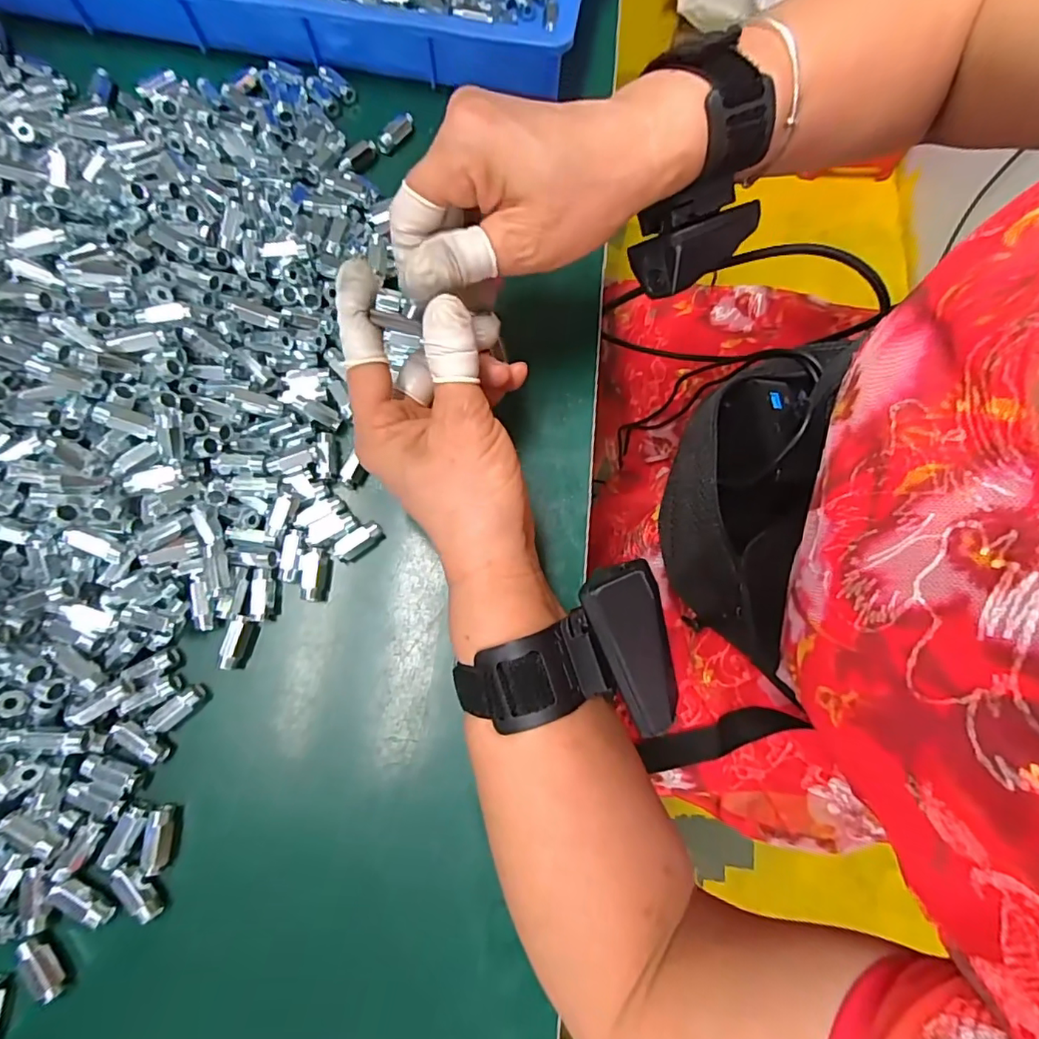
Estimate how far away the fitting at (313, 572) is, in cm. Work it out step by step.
Opposite edges: (315, 548), (315, 602)
True size ≈ 2.9 cm
Apparent size = 602 - 548 = 54 px
Focal length ≈ 540 px
Distance = focal length × true size / apparent size = 540 × 2.9 / 54 = 29.0 cm
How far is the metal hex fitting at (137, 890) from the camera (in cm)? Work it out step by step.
Opposite edges: (114, 868), (156, 918)
True size ≈ 3.0 cm
Apparent size = √((156 - 114)² + (918 - 868)²) = 65 px
Distance = focal length × true size / apparent size = 540 × 3.0 / 65 = 24.9 cm
